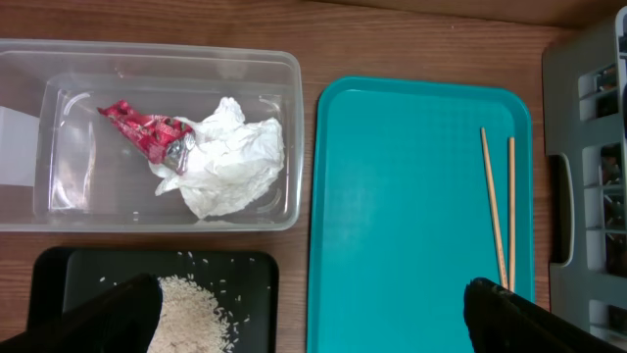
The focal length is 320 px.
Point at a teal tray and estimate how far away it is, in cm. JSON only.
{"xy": [404, 238], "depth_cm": 42.7}
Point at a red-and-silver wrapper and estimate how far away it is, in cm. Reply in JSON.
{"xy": [160, 135], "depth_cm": 35.7}
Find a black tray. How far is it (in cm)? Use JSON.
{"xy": [71, 269], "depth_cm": 38.5}
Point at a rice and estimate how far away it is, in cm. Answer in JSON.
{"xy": [192, 328], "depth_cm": 38.6}
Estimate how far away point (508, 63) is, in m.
0.471
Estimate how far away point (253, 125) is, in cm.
39.4
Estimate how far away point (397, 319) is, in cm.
41.6
